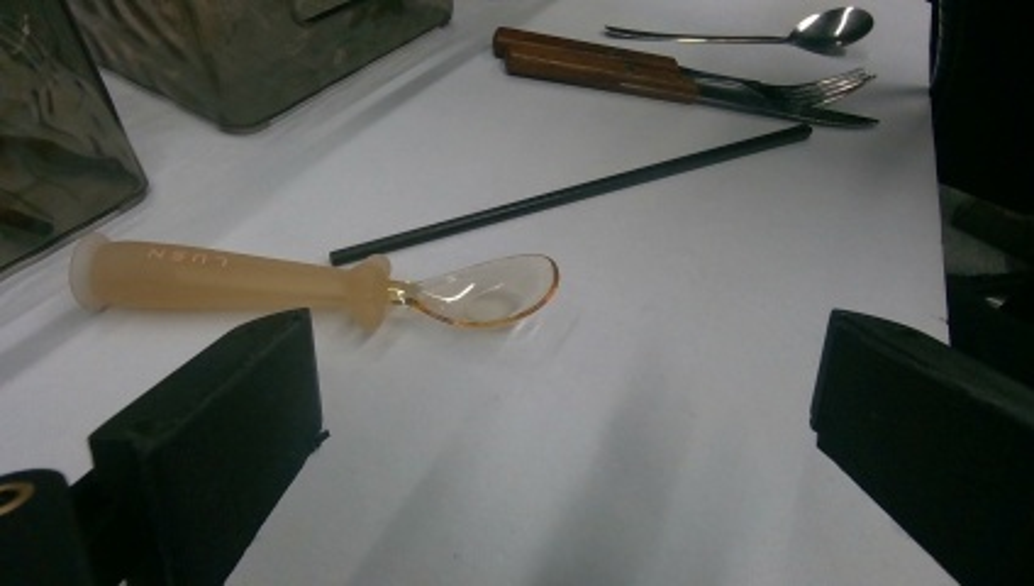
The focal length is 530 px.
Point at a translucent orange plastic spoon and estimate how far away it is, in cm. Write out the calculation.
Position in the image: (142, 274)
Edge pixels: (71, 275), (548, 297)
Size in the image = √((548 - 71)² + (297 - 275)²) = 478 px
Real size ≈ 13.0 cm
Distance from the camera = focal length · real size / size in the image = 530 · 13.0 / 478 = 14.4 cm
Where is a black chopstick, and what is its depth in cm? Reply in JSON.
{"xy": [723, 152], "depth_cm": 23.7}
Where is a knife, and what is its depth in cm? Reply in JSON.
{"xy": [562, 59], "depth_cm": 25.4}
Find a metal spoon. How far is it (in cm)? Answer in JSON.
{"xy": [830, 30], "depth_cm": 33.2}
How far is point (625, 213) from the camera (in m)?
0.20
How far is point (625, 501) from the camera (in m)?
0.13
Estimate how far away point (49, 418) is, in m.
0.12
